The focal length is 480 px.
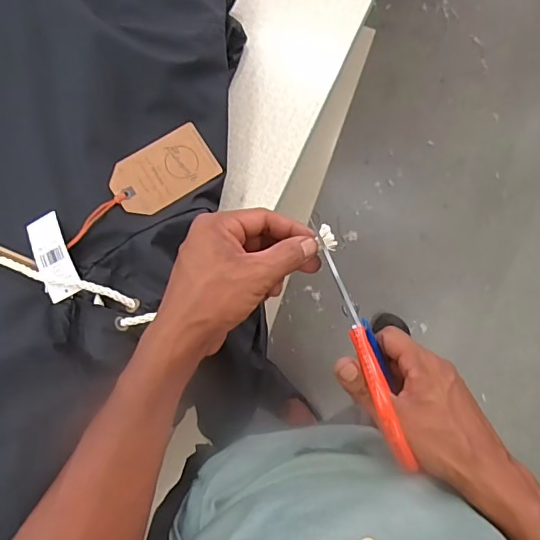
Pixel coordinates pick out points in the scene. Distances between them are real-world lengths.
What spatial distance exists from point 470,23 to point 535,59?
19.7 cm

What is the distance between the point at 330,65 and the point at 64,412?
1.445 feet

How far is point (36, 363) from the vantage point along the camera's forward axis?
43.6 cm

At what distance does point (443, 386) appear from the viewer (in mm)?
341

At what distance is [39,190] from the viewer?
0.45 metres

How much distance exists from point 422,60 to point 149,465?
131.9 cm

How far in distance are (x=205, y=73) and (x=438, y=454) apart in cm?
38.2

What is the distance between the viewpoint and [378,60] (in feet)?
4.27

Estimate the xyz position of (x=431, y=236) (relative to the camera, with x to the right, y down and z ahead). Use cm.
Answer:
(43.4, -9.0, 127.8)

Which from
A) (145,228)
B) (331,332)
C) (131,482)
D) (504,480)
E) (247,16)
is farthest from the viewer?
(331,332)

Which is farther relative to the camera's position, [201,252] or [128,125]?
[128,125]

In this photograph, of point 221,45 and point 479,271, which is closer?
point 221,45

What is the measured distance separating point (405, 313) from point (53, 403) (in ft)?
3.20

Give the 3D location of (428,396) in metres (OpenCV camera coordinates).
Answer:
(0.112, 0.089, 0.335)

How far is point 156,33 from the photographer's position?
1.471 feet

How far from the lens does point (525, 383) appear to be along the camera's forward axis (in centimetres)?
121.2

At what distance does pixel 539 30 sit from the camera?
1.28 meters

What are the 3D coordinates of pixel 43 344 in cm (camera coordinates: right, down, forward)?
(-20.6, 6.8, 43.5)

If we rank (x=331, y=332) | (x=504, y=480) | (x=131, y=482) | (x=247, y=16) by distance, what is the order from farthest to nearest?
(x=331, y=332), (x=247, y=16), (x=504, y=480), (x=131, y=482)

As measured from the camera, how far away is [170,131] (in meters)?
0.46

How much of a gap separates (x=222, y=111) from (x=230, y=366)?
10.13 inches

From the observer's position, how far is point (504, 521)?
0.30 m
